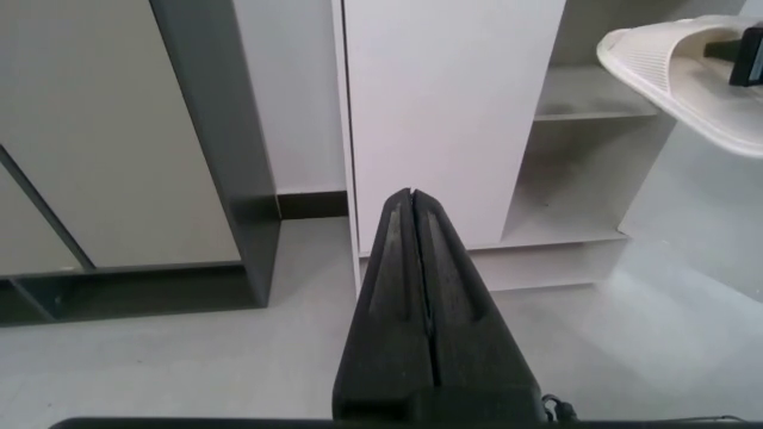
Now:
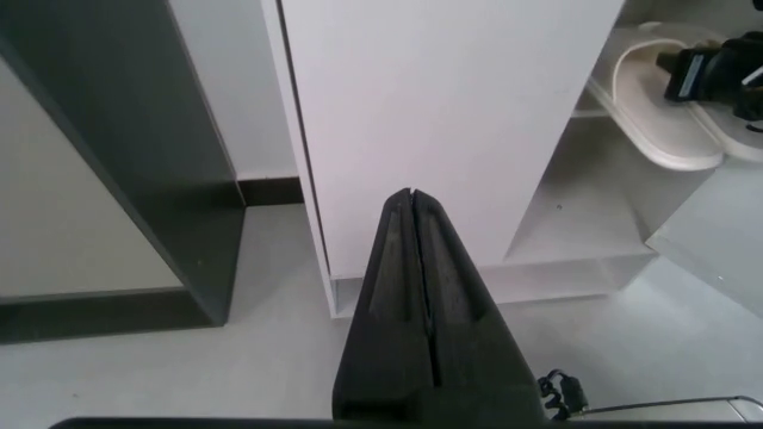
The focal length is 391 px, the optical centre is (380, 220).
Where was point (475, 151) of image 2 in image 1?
[471, 137]
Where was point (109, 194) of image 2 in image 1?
[206, 168]
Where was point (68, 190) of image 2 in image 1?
[179, 163]
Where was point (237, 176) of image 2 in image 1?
[277, 190]
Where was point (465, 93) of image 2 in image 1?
[462, 90]
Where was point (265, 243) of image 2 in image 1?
[298, 247]
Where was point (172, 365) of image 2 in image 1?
[221, 338]
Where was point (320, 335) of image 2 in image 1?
[347, 316]
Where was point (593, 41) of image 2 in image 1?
[544, 53]
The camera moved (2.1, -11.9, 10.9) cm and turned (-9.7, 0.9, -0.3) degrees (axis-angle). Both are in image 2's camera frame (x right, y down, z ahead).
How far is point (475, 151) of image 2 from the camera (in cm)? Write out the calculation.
Same point in image 1: (471, 137)
Lens distortion: small
Without the rotation = (471, 137) rotated by (9.7, -0.9, 0.3) degrees = (470, 65)
Shift in y = 65 - 151 = -86 px
Pixels from centre = 65 - 220 = -155 px
Depth = (focal length * move down - pixels from centre * move ahead) / shift = (391 * (-11.9) - (-155) * 10.9) / (-86) = (-4652.9 - (-1689.5)) / (-86) = -2963.4 / (-86) = 34.5 cm
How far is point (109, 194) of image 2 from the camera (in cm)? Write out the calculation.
Same point in image 1: (206, 168)
Lens distortion: small
Without the rotation = (206, 168) rotated by (9.7, -0.9, 0.3) degrees = (192, 97)
Shift in y = 97 - 194 = -97 px
Pixels from centre = 97 - 220 = -123 px
Depth = (focal length * move down - pixels from centre * move ahead) / shift = (391 * (-11.9) - (-123) * 10.9) / (-97) = (-4652.9 - (-1340.7)) / (-97) = -3312.2 / (-97) = 34.1 cm
